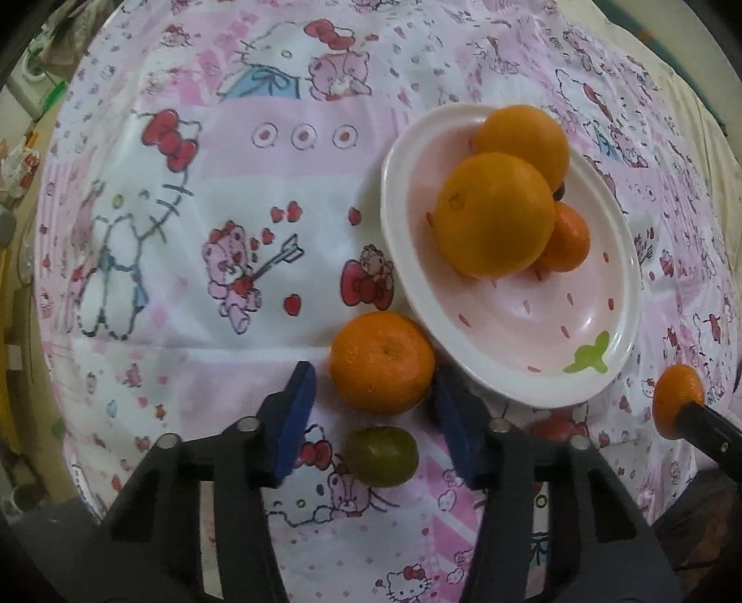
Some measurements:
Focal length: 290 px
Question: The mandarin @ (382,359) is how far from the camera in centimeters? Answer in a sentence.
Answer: I'd say 10.6 cm.

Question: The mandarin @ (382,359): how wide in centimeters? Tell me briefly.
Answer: Best guess: 4.2 cm.

